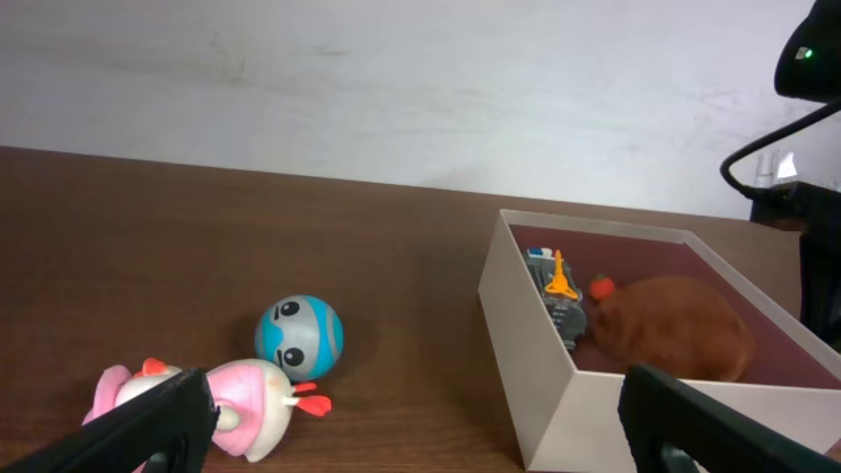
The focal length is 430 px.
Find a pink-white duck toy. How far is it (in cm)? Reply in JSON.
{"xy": [252, 389], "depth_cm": 23.3}
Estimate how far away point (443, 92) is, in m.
0.572
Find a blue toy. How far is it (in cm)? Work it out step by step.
Position in the image: (298, 337)
Opposite edges: (267, 311), (335, 360)
Span in pixels = sqrt((335 - 267)**2 + (360 - 311)**2) = 84 px
Actual span ~ 5.5 cm
Distance = focal length * actual span / span in pixels = 430 * 5.5 / 84 = 28.2 cm
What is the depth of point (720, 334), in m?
0.301
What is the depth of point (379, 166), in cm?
61.7
